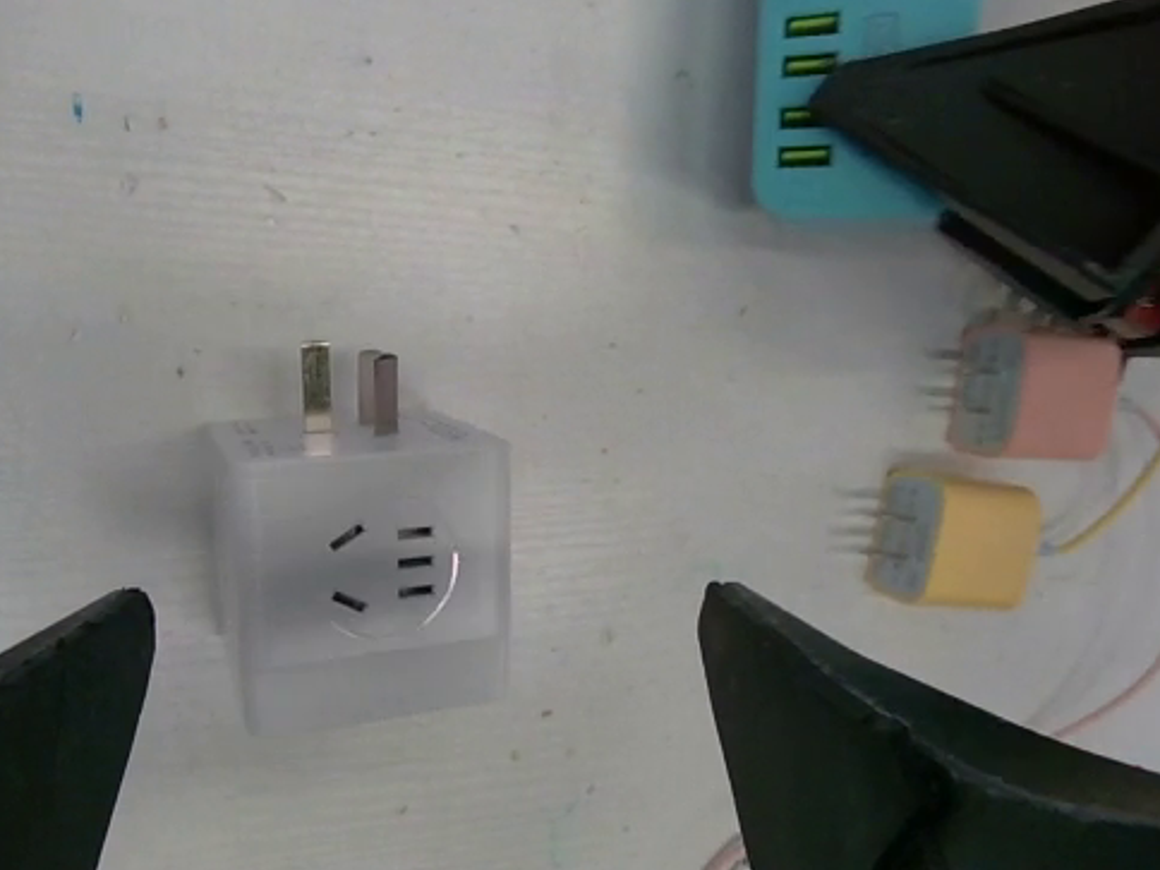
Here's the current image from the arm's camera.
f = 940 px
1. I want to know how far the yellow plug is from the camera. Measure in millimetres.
289 millimetres
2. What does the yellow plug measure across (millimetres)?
48 millimetres
